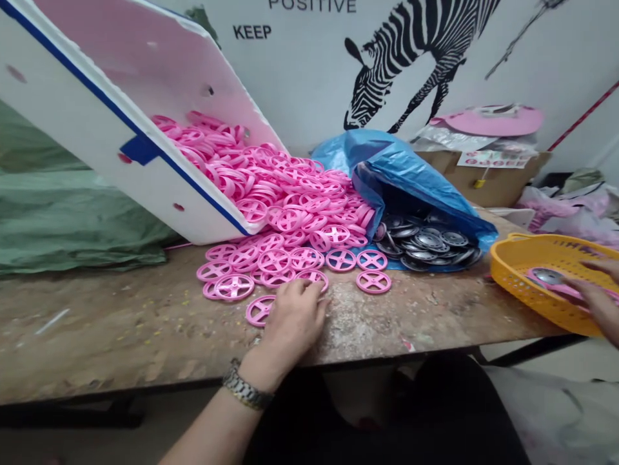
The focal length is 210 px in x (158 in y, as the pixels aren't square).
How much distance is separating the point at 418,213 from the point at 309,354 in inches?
21.29

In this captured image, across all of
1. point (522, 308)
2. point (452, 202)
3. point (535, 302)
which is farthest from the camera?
point (452, 202)

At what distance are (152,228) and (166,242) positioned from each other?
59 mm

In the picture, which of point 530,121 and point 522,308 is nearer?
point 522,308

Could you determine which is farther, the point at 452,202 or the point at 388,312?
the point at 452,202

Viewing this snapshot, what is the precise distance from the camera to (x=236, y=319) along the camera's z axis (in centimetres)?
34.4

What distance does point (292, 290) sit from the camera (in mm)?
294

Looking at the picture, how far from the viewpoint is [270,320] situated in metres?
0.268

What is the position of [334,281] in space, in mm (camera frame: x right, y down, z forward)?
(52, 128, 401)

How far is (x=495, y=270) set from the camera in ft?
1.122

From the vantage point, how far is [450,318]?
1.000ft

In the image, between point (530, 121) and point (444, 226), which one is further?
point (530, 121)

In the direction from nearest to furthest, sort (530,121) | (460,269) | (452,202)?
(460,269) < (452,202) < (530,121)

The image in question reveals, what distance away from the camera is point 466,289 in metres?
0.353

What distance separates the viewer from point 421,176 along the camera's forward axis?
17.45 inches

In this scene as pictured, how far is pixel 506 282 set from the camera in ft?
1.044

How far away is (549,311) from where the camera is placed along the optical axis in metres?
0.265

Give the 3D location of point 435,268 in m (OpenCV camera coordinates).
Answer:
(0.265, 0.100, 0.403)

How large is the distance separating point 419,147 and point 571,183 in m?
1.102

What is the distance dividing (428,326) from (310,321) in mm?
193

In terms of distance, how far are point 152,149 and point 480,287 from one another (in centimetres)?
64.7

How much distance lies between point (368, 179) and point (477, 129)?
836 mm

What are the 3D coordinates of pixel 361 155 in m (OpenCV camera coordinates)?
(0.165, -0.319, 0.632)
